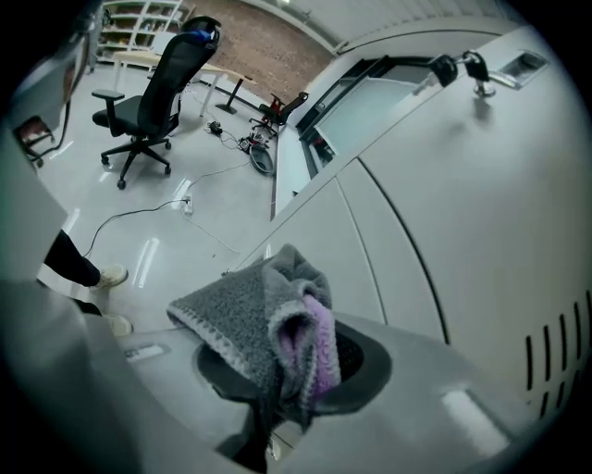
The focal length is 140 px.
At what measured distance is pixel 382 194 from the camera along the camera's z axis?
8.9cm

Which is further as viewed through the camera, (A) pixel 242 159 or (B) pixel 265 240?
(A) pixel 242 159

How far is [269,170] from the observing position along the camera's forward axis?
1678mm

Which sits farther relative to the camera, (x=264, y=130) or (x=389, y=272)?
(x=264, y=130)

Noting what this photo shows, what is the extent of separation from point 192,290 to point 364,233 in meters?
0.939

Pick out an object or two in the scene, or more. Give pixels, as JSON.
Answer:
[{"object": "locker door", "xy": [462, 232]}, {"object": "cloth", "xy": [269, 319]}]

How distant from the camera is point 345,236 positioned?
10.6 cm

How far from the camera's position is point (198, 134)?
1258mm

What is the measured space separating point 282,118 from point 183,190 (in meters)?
2.435

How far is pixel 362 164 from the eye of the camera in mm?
113

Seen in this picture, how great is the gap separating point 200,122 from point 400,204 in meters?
2.431

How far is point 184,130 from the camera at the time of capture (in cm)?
114.7

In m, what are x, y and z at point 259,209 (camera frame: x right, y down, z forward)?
(-0.355, -0.261, 1.317)

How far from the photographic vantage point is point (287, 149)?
5.828 feet

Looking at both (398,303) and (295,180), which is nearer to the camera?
(398,303)

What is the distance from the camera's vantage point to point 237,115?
204.7 centimetres

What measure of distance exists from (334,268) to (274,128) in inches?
134.75

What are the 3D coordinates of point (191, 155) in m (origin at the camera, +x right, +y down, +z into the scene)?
(-1.034, -0.801, 1.085)
